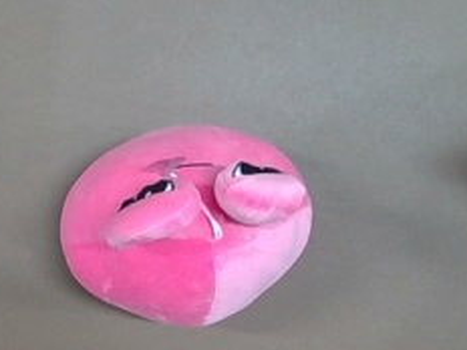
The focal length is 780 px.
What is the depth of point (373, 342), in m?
0.677
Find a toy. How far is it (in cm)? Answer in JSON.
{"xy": [182, 226], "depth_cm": 47.6}
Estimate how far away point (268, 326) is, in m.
0.677
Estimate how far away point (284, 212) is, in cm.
49.0
